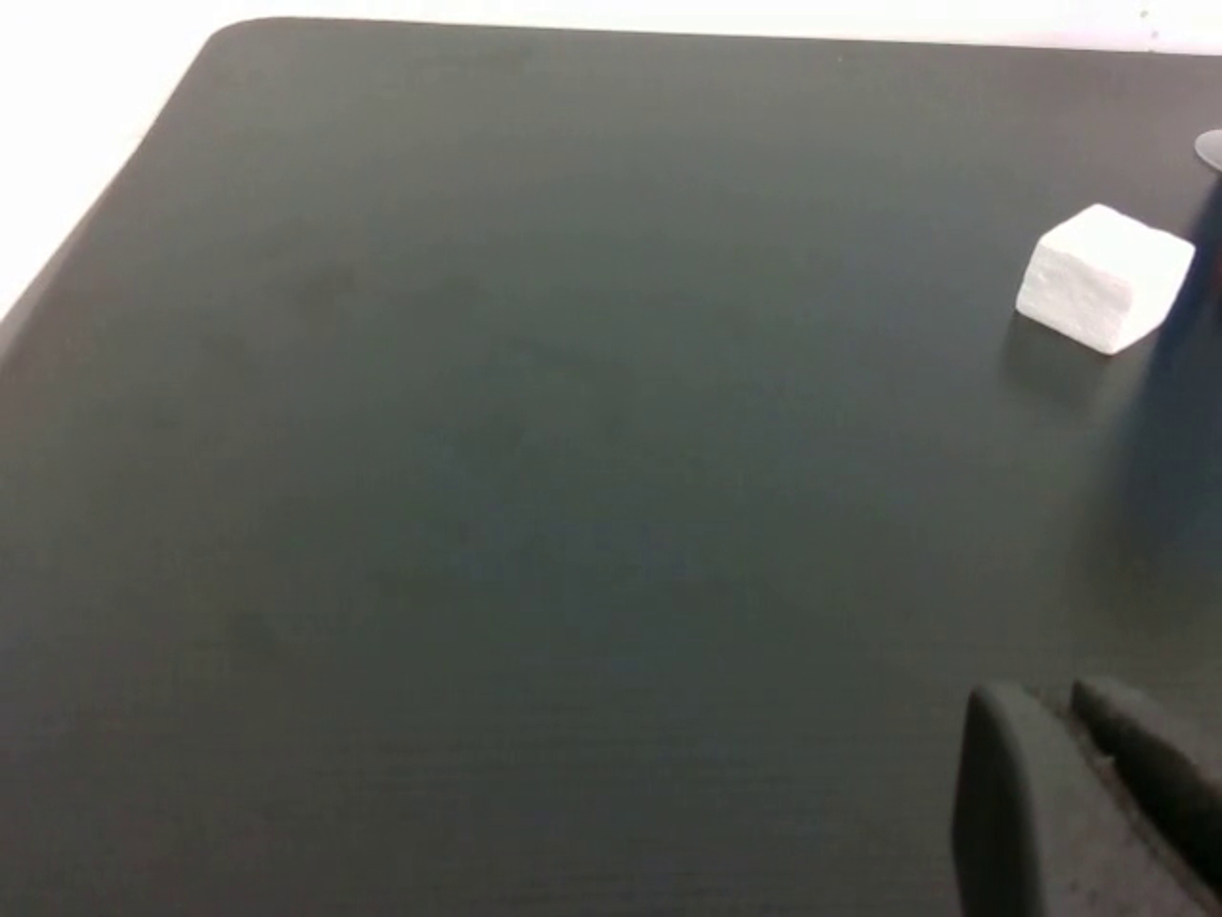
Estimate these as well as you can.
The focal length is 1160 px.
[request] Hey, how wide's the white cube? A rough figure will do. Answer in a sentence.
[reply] In reality, the white cube is 46 mm wide.
